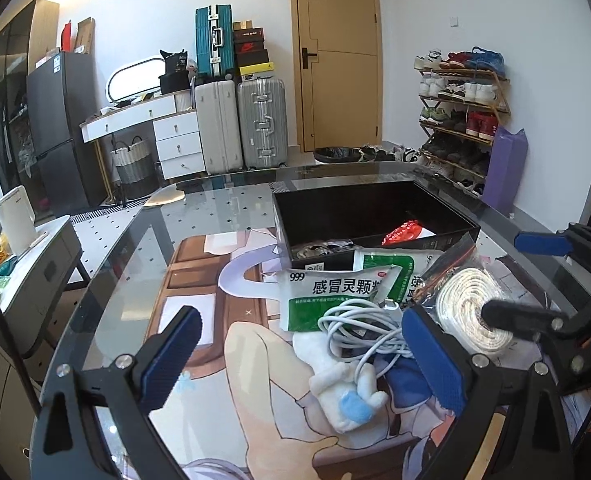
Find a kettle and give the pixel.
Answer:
(14, 218)

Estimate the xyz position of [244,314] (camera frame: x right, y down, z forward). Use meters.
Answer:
(-0.046, 0.067, 0.218)

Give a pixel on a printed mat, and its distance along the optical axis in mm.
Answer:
(222, 316), 216 mm

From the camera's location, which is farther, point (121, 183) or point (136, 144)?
point (121, 183)

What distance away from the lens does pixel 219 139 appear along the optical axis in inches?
66.18

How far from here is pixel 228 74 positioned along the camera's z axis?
148.7 centimetres

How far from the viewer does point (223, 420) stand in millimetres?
134

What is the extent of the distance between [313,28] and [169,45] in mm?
1304

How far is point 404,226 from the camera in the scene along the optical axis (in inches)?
10.42

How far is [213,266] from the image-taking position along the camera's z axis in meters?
0.277

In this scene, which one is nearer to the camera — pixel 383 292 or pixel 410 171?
pixel 383 292

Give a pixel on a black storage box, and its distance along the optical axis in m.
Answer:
(380,214), 0.292 m

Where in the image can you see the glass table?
[120, 275]

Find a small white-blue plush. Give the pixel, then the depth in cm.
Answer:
(349, 397), 12.4 cm

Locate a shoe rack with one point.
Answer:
(459,120)

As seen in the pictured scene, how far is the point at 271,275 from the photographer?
0.261m

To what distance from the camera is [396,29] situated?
1.626m

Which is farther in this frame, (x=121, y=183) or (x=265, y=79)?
(x=121, y=183)

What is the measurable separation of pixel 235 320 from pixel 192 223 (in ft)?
0.714

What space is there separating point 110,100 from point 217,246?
7.498 ft

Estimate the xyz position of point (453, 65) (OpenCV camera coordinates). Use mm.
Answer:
(962, -1074, 1030)

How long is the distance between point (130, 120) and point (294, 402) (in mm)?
2005

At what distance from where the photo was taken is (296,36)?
1.729 meters
